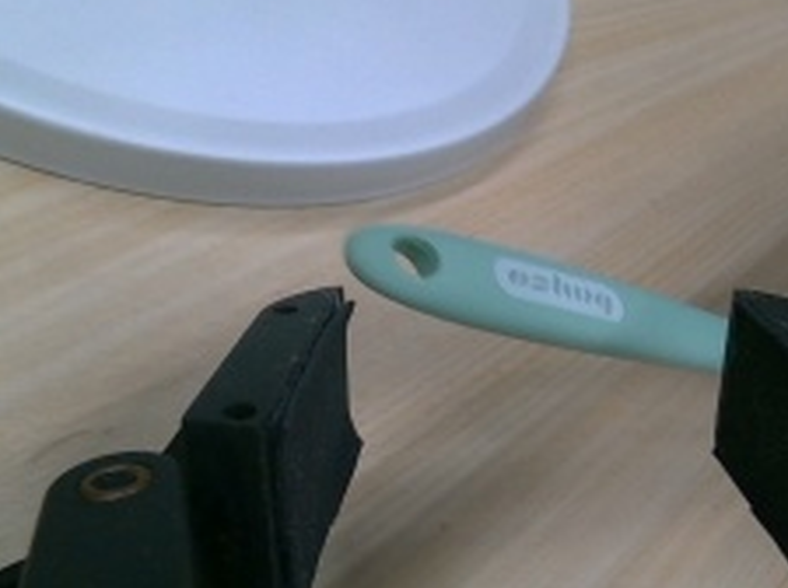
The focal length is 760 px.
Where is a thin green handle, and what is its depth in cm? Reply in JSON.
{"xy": [488, 288], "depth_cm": 10.4}
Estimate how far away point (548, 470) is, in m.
0.146
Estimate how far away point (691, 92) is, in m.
0.244
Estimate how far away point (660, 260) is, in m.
0.193
